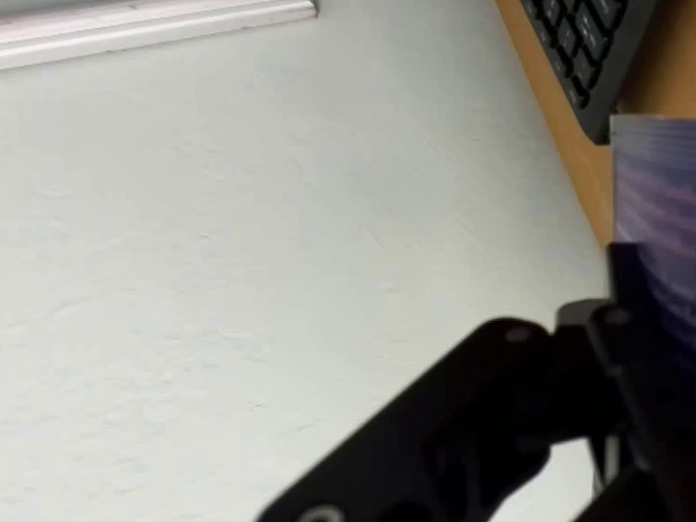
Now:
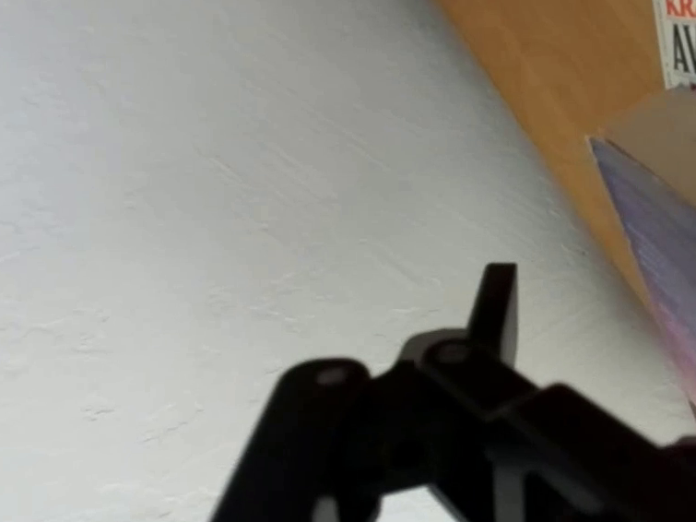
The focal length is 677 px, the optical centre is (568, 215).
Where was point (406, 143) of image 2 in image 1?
[505, 234]
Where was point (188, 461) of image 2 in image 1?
[307, 453]
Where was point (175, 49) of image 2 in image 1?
[352, 141]
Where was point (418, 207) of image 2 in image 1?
[505, 289]
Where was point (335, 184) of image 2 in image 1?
[446, 261]
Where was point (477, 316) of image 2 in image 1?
on the gripper
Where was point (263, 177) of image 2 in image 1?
[395, 248]
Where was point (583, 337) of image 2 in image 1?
hidden
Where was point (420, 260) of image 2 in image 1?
hidden
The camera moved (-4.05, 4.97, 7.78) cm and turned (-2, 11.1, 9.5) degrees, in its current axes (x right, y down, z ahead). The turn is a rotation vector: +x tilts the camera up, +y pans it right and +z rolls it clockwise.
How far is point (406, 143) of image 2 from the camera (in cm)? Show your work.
In image 1: (505, 234)
Lens distortion: small
Corrected for the turn = (505, 234) rotated by (2, -11.1, -9.5) degrees = (371, 232)
Shift in y = 232 - 143 = 89 px
Pixels from centre = 232 - 215 = 17 px
Depth = (focal length × move down - pixels from centre × move ahead) / shift = (677 × 4.97 - 17 × 7.78) / 89 = (3364.69 - 132.26) / 89 = 3232.43 / 89 = 36.3 cm
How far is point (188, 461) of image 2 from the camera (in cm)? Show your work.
In image 1: (307, 453)
Lens distortion: small
Corrected for the turn = (307, 453) rotated by (2, -11.1, -9.5) degrees = (194, 502)
Shift in y = 502 - 461 = 41 px
Pixels from centre = 502 - 215 = 287 px
Depth = (focal length × move down - pixels from centre × move ahead) / shift = (677 × 4.97 - 287 × 7.78) / 41 = (3364.69 - 2232.86) / 41 = 1131.83 / 41 = 27.6 cm
